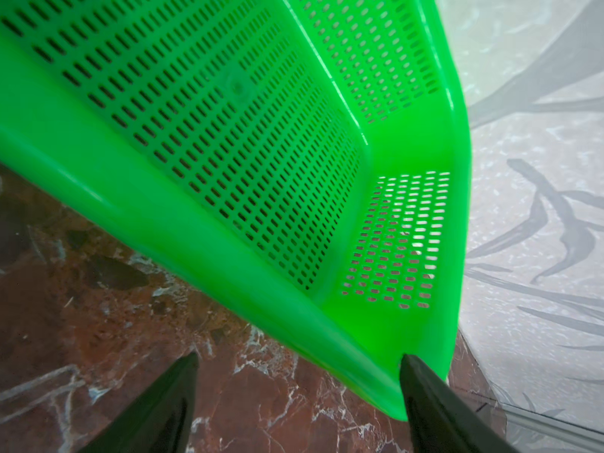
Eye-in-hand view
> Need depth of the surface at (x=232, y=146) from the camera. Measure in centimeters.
That's 17.2 centimeters.
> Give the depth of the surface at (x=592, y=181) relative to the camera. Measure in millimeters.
The depth is 257 millimeters.
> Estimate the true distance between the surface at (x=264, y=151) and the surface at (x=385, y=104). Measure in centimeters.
Roughly 14.5 centimeters in a straight line.
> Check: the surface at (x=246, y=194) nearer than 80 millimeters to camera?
no
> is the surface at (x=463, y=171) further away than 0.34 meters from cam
no
